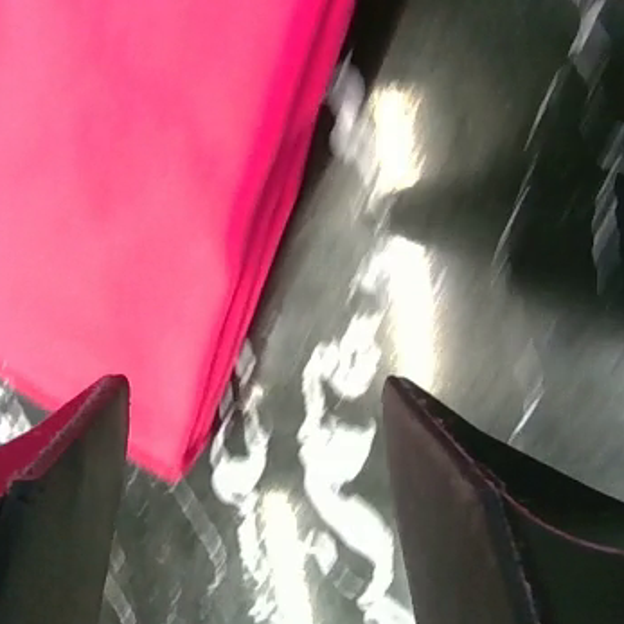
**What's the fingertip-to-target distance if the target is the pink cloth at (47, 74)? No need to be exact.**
I estimate 10cm.

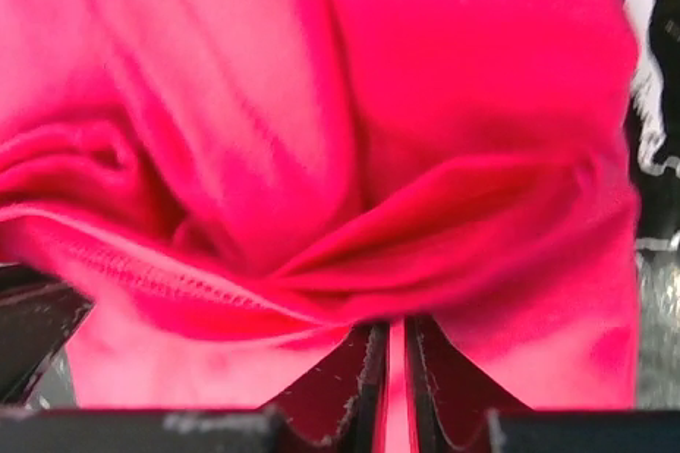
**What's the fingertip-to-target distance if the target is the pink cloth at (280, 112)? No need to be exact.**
I estimate 6cm.

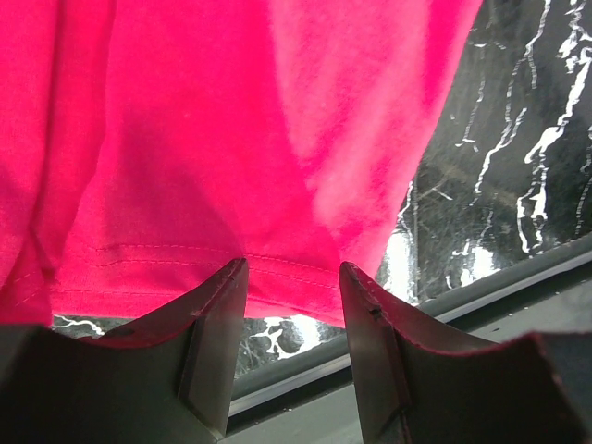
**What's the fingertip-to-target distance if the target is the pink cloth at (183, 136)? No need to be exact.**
I estimate 7cm.

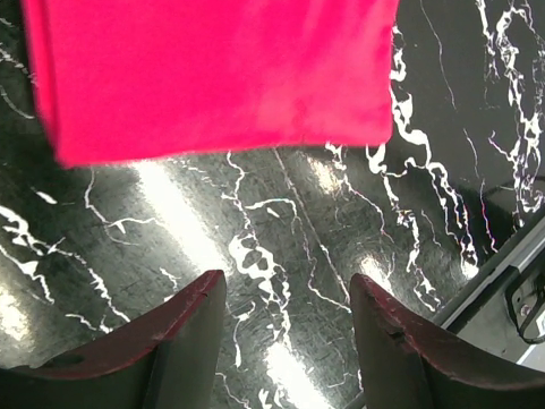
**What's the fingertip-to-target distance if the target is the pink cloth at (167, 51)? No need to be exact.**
I estimate 15cm.

